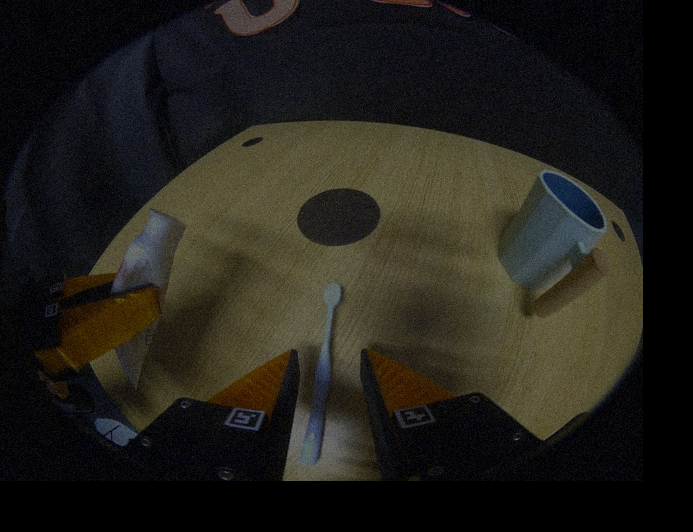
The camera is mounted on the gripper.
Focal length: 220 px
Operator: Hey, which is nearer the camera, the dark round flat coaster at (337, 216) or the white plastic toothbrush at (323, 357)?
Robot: The white plastic toothbrush.
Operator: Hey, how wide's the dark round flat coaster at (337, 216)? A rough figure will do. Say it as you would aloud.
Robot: Nine centimetres.
